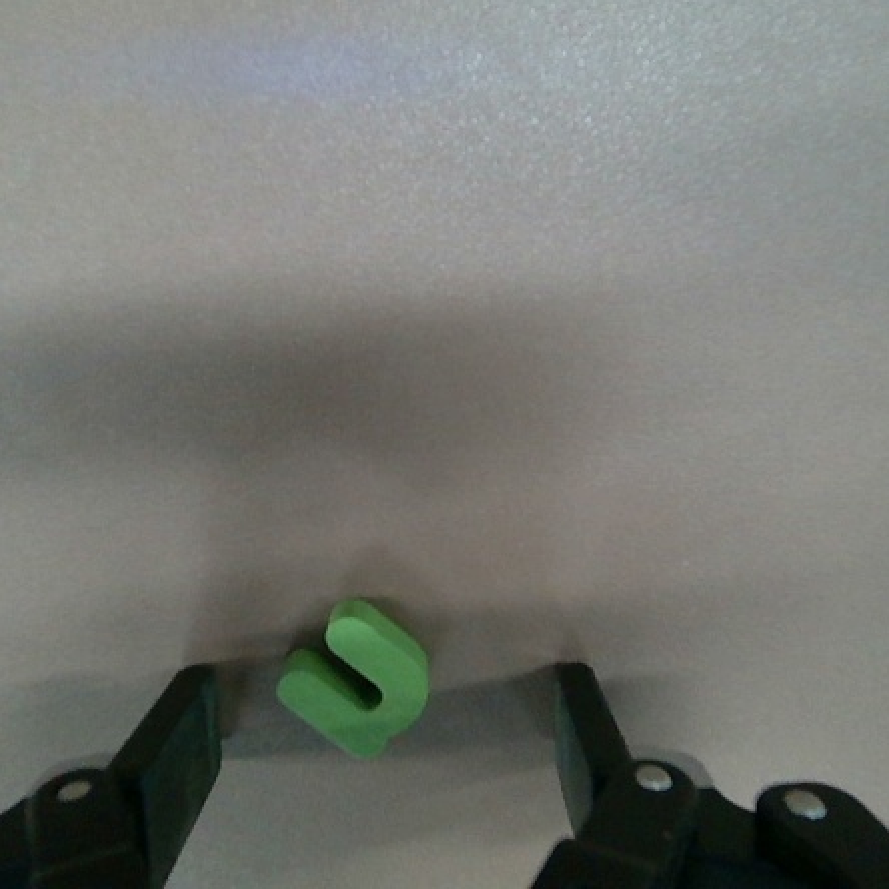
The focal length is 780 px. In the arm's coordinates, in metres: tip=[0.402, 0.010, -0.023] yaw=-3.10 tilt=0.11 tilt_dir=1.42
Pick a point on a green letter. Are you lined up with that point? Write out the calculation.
Green letter: pixel (397, 687)
Spot straight below the gripper: (385, 693)
Gap right in the picture ≈ 0.004 m
Gap up in the picture ≈ 0.015 m
Picture right, in the arm's axes = (cos(yaw), sin(yaw)) = (cos(-3.10), sin(-3.10)) = (-0.999, -0.042)
Picture up, in the arm's axes = (-sin(yaw), cos(yaw)) = (0.042, -0.999)
Move = gap right × picture right + gap up × picture up = 0.004 × (-0.999, -0.042) + 0.015 × (0.042, -0.999) = (-0.003, -0.015) m
Target = tip + move = (0.402, 0.010) + (-0.003, -0.015) = (0.399, -0.005) m
Length of the move = √((-0.003)² + (-0.015)²) = 0.015 m
Lined up (within 0.02 m)? 0.015 < 0.02, so yes
